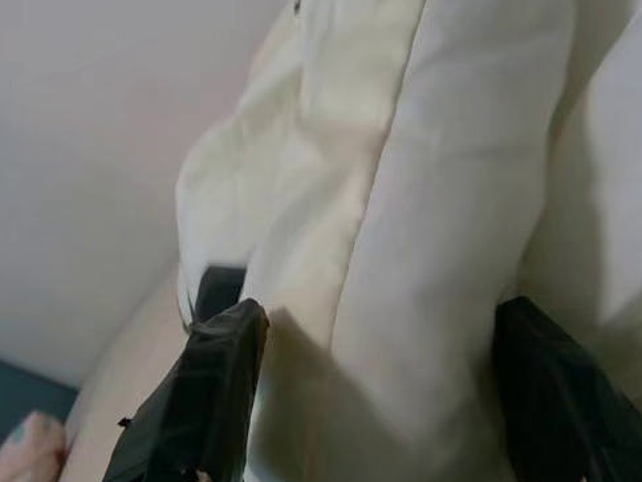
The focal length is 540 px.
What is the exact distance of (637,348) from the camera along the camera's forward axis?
0.097m

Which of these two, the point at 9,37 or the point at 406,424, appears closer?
the point at 406,424

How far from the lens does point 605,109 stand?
0.349ft

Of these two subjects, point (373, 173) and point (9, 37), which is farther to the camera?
point (9, 37)

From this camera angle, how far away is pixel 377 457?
0.087 metres

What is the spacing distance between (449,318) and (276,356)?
35 millimetres

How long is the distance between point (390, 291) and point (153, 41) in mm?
885

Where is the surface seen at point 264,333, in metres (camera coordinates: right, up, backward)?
(-0.011, -0.018, -0.105)

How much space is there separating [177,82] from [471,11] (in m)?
0.867

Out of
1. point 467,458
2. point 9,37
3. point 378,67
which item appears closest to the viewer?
point 467,458

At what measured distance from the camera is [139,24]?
0.857m

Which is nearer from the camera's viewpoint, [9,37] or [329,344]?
[329,344]

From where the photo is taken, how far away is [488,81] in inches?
4.06

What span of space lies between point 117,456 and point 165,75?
0.910 meters

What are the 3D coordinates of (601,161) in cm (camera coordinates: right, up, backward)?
(5.4, 1.5, -10.4)

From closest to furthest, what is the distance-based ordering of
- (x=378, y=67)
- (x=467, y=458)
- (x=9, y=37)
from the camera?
1. (x=467, y=458)
2. (x=378, y=67)
3. (x=9, y=37)

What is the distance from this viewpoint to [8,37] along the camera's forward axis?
0.886m

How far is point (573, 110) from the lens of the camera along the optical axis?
112mm

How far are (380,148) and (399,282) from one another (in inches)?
1.18

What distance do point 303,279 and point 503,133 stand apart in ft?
0.156

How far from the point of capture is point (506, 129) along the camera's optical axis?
10.1 cm

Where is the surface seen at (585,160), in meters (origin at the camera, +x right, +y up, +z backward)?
(0.052, 0.016, -0.106)

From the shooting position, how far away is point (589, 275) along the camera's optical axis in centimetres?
10.1
